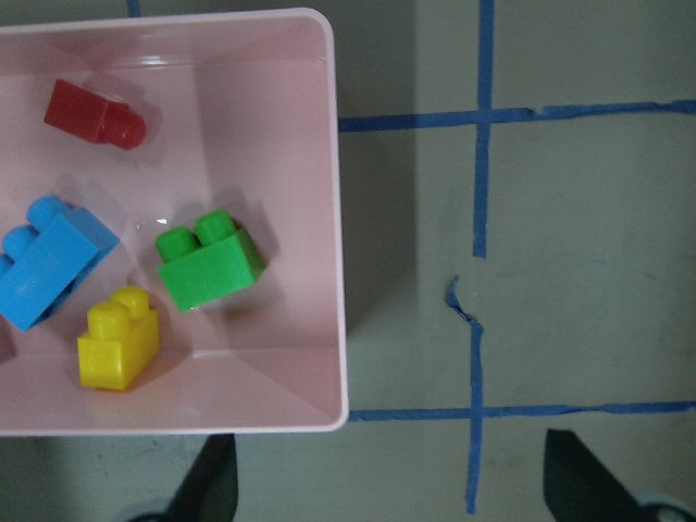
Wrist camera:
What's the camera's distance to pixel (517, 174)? 39.3 centimeters.
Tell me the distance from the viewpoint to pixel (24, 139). 37.8 centimeters.
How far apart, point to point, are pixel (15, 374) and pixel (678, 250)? 53.3 centimeters.
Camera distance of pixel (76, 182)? 38.6 centimeters.
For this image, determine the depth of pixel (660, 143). 38.1 centimeters.
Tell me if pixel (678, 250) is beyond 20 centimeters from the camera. Yes.
